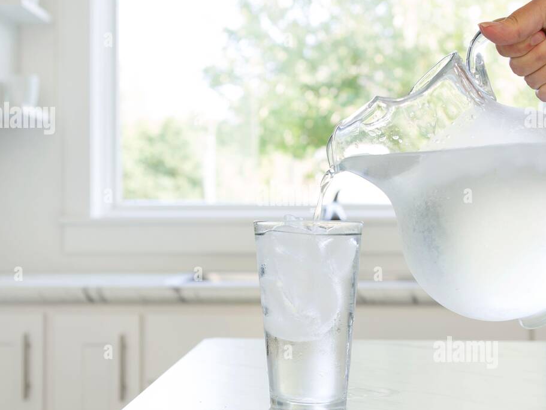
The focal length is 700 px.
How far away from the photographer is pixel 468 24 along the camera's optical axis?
2.40 meters

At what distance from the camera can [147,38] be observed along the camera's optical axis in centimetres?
250

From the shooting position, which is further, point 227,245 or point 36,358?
point 227,245

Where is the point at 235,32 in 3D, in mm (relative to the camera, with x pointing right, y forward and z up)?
(-132, 2465, 605)

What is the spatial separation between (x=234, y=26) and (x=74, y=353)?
1293 millimetres

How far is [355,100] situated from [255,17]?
1.50 feet

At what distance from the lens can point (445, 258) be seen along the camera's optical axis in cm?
52

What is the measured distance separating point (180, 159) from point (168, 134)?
0.10 m

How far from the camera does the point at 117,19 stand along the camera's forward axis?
7.98 ft

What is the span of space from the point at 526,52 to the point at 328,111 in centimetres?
175

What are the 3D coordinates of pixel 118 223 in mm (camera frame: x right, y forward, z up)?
(-503, 2277, -59)

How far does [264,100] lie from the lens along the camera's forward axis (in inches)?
96.6

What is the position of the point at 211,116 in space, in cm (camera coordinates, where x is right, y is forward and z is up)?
(-22, 248, 31)

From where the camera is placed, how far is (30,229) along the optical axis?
2318mm

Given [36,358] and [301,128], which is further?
[301,128]

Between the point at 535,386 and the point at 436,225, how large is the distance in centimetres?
23

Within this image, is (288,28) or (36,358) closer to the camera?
(36,358)

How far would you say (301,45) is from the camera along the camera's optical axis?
244 centimetres

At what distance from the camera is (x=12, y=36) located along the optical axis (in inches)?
89.3

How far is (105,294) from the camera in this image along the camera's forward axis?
1.73m

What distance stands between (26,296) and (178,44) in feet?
3.72
